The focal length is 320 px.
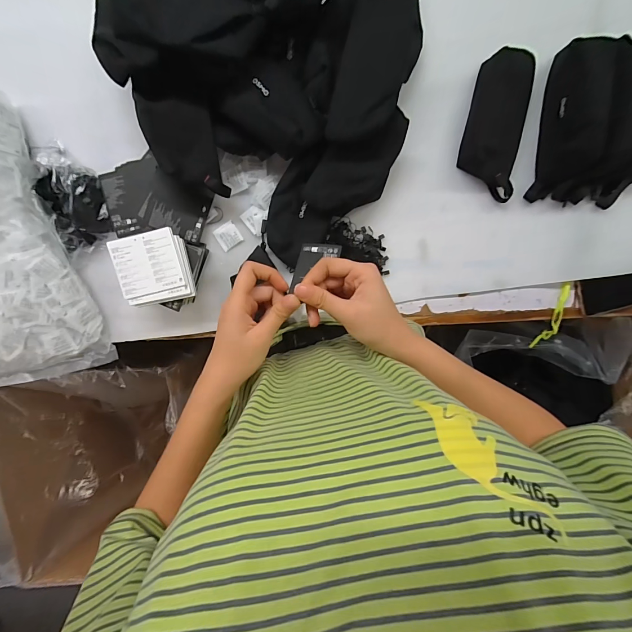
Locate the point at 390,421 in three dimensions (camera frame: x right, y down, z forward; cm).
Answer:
(5.3, 7.4, 22.4)

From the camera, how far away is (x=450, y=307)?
572 mm

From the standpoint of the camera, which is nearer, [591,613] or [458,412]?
[591,613]

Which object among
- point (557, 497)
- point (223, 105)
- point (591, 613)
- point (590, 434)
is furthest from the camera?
point (223, 105)

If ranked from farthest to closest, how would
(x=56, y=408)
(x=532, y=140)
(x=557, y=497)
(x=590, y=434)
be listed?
(x=56, y=408)
(x=532, y=140)
(x=590, y=434)
(x=557, y=497)

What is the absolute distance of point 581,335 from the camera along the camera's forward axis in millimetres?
681

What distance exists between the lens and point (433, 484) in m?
0.183

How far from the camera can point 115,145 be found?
1.775 ft

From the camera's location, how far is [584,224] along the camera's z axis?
21.21 inches

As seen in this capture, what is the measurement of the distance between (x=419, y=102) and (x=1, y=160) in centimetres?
67.1

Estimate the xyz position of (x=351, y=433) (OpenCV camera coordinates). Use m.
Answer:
(0.025, 0.083, 0.224)

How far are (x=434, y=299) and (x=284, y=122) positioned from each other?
14.82 inches

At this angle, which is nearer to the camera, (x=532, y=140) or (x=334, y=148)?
(x=334, y=148)

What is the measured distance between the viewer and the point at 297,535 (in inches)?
6.92

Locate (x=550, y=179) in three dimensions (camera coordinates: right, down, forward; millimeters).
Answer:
(373, -217, 504)

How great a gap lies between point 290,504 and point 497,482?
12.0 centimetres

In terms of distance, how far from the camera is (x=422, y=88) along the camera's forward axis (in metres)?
0.527

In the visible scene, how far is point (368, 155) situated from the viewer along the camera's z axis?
0.463 meters

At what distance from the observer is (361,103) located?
17.02 inches

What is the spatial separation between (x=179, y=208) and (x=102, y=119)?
20.6 cm

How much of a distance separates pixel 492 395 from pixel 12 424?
1048mm

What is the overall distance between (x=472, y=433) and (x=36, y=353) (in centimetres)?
67.4
